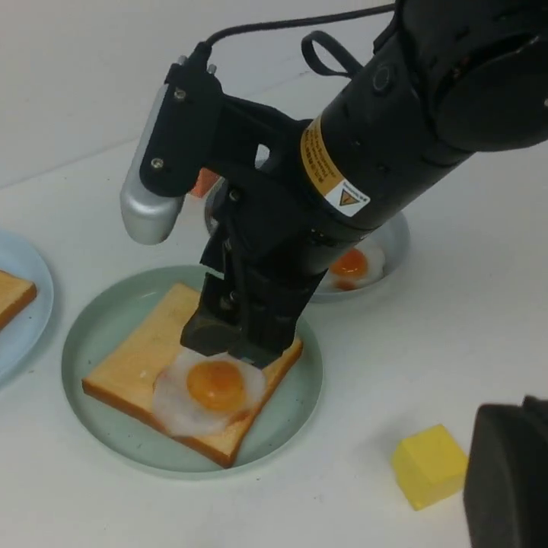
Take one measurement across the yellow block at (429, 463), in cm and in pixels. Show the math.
Physical span ~ 4.4 cm
Opposite edges: (415, 434), (446, 498)
Span in the image = sqrt((446 - 415)**2 + (498 - 434)**2) = 71 px
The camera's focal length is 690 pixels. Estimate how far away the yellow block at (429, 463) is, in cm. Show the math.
Distance from the camera = focal length * physical span / span in the image = 690 * 4.4 / 71 = 42.8 cm
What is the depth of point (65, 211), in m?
0.617
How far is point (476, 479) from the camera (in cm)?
11.2
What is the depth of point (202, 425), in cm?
44.2
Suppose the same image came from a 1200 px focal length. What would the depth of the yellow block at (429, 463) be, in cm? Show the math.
Distance from the camera = focal length * physical span / span in the image = 1200 * 4.4 / 71 = 74.4 cm
